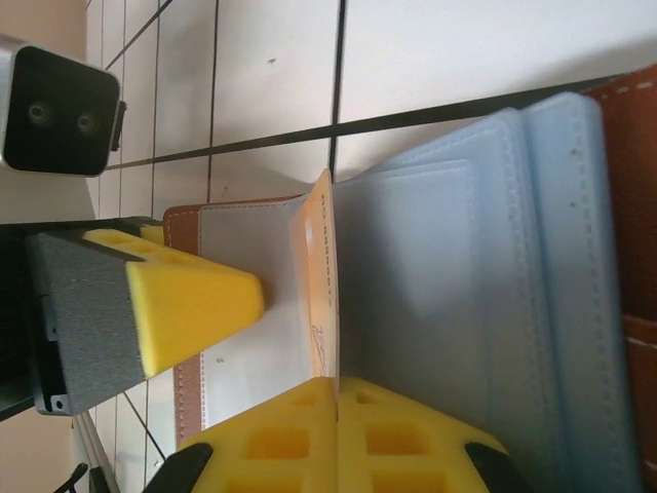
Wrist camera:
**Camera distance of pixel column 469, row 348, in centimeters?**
About 8 cm.

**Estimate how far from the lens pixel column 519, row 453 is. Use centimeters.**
About 7 cm.

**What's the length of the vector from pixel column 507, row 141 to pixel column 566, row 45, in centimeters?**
About 3 cm.

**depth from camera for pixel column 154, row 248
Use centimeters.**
About 14 cm.

